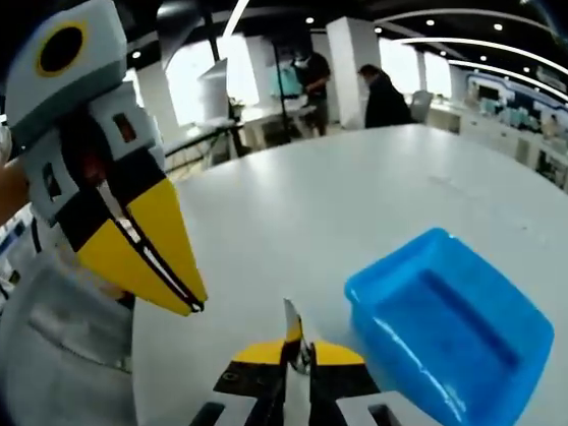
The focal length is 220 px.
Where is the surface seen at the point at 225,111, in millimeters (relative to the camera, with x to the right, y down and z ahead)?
(-199, -346, 653)

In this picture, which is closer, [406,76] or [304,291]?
[304,291]

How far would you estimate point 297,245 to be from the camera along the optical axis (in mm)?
282

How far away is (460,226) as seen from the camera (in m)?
0.25

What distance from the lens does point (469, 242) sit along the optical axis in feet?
0.71

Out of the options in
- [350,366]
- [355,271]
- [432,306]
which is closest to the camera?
[350,366]

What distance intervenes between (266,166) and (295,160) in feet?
0.27

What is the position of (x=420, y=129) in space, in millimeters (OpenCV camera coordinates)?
(605, -396, 781)

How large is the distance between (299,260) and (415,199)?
9.30 inches

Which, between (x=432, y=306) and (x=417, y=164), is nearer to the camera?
(x=432, y=306)

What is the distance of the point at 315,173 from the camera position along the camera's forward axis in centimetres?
47.8

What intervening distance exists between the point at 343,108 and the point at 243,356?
13.479 feet

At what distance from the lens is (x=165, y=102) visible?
10.157 ft

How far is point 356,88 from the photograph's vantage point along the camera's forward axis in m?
3.01

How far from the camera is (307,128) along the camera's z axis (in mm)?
2167

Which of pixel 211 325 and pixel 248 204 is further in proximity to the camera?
pixel 248 204

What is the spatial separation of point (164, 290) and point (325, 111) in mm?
2435

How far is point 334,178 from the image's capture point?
0.44 metres

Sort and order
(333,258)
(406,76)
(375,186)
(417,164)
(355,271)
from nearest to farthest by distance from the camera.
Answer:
(355,271), (333,258), (375,186), (417,164), (406,76)

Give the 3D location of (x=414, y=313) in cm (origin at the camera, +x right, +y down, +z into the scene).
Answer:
(12.4, 9.4, 16.1)

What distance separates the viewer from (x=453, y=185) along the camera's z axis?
0.35 meters

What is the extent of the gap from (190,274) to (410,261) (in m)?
0.18

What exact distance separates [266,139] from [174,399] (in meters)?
2.72
